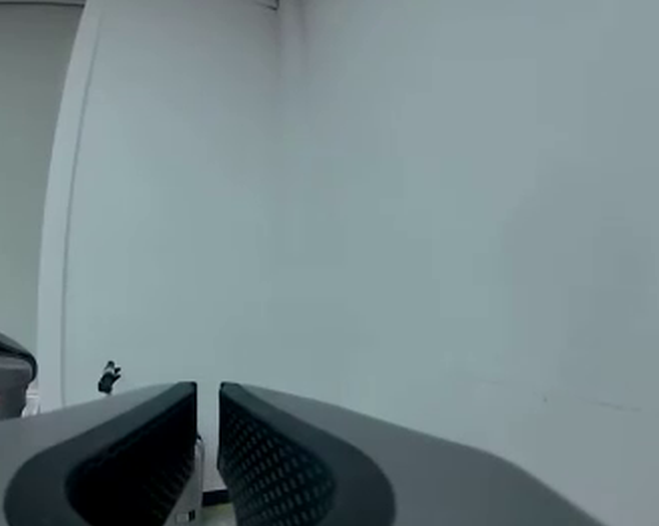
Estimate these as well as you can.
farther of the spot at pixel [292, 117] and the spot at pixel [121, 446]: The spot at pixel [292, 117].
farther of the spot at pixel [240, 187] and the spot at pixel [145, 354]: The spot at pixel [240, 187].
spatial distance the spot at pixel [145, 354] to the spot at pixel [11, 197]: 96.5 centimetres.
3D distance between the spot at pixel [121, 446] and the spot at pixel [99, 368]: 127.6 centimetres.
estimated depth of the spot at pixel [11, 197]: 81.8 centimetres.
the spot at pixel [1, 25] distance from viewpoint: 66.8 centimetres.
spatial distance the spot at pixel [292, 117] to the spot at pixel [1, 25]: 169.9 centimetres.
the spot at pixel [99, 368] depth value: 93.6 centimetres.
